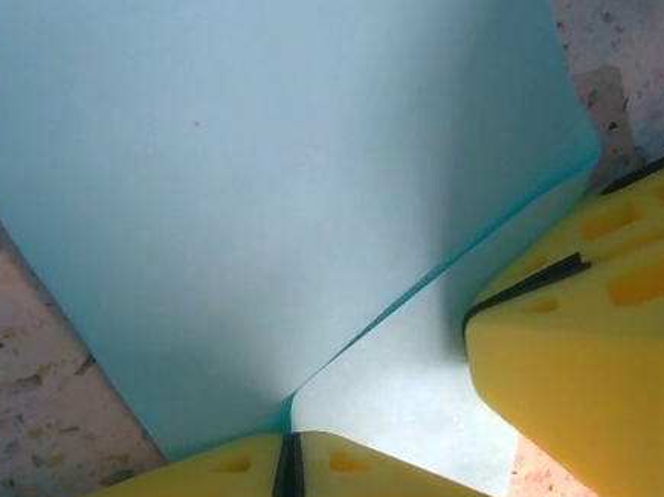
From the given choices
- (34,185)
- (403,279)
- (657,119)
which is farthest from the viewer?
(657,119)

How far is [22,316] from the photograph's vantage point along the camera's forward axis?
7.1 centimetres

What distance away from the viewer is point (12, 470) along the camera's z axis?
0.07 m

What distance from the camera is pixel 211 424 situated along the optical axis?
0.09 meters

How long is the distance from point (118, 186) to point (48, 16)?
22 mm

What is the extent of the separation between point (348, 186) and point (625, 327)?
42 millimetres

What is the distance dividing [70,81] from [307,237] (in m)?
0.04

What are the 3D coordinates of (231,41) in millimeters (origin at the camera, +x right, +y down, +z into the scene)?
(-14, -28, 79)

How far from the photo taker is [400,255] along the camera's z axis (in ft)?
0.33

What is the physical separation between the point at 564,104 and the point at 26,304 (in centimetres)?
9.7

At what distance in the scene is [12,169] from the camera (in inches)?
2.68

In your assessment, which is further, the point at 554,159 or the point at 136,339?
the point at 554,159

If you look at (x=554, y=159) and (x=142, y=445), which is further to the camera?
(x=554, y=159)

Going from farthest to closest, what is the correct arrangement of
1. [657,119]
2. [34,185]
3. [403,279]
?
[657,119] → [403,279] → [34,185]

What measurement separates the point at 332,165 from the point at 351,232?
0.44 inches

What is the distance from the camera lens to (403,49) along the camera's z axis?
0.306ft

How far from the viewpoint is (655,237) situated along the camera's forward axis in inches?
3.61

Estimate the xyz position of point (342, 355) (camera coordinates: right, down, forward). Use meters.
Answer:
(0.002, 0.017, 0.096)

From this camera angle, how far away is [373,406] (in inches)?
3.97

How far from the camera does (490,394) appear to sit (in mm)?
99

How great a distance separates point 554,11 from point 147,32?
0.242 ft

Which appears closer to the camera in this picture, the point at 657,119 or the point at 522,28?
the point at 522,28

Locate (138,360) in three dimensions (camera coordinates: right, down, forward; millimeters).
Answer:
(-26, 15, 79)
